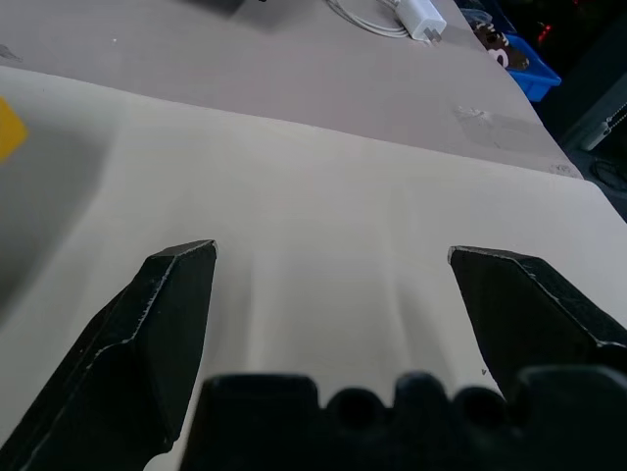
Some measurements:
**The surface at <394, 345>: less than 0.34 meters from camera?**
yes

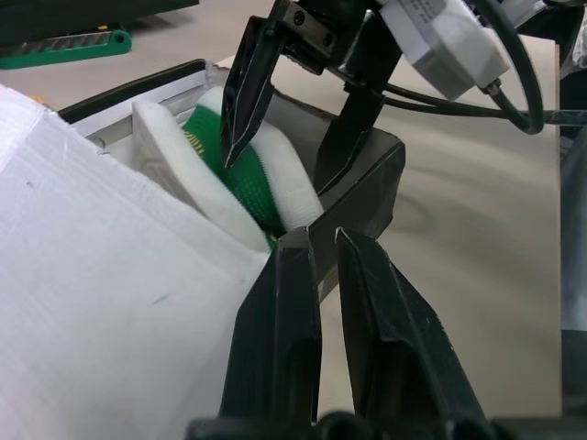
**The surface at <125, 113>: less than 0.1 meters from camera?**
no

